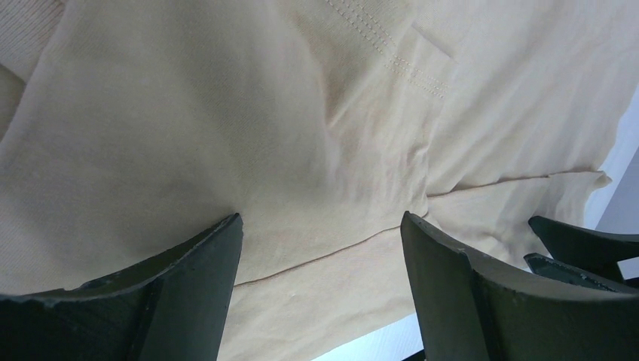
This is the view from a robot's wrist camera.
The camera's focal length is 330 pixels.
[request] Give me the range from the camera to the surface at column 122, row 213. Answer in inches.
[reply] 4.8
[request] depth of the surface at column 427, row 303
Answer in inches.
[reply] 4.4
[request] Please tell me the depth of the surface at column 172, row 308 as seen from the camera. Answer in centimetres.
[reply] 8.2
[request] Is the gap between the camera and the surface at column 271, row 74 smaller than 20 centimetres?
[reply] Yes.
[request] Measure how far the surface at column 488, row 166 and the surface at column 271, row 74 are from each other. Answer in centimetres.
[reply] 21.0
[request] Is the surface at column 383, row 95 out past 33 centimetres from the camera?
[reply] No.
